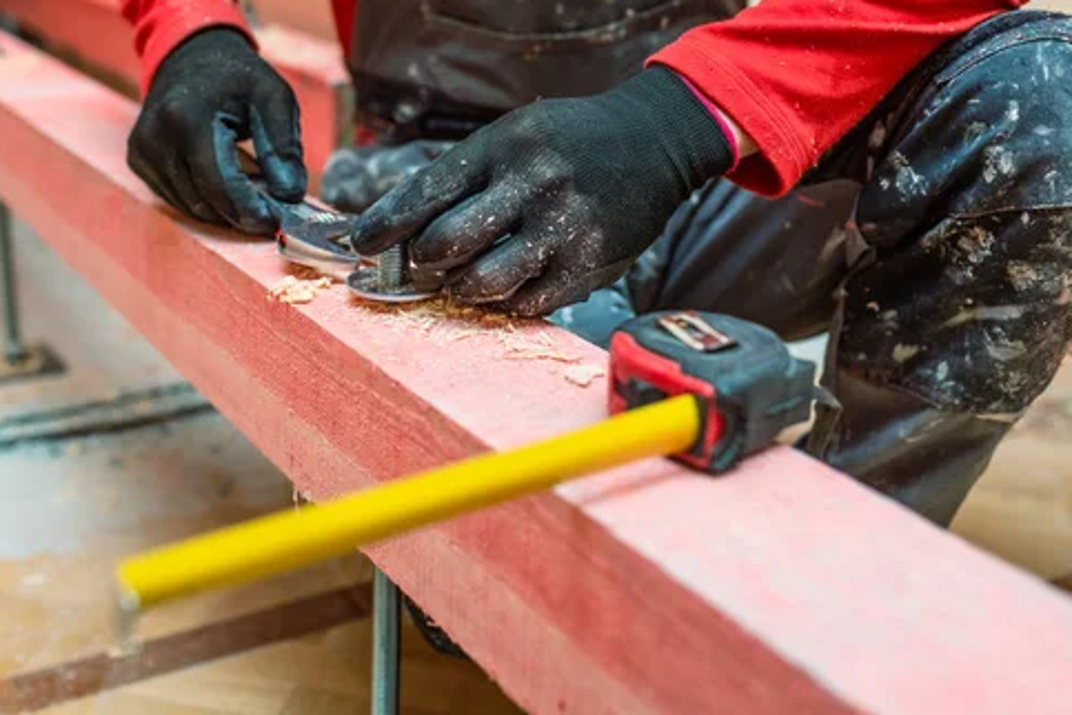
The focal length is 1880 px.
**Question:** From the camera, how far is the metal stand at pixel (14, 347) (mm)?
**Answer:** 1742 millimetres.

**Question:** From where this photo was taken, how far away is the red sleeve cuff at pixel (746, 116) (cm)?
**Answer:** 98.2 centimetres.

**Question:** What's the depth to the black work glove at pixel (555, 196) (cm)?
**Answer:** 93.7 centimetres.

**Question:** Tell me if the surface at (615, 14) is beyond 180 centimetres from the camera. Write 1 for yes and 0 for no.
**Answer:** 0

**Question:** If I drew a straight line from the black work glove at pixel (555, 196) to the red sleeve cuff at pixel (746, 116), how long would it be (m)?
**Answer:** 0.121 metres.

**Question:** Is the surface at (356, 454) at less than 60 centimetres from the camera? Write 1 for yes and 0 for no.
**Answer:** 0

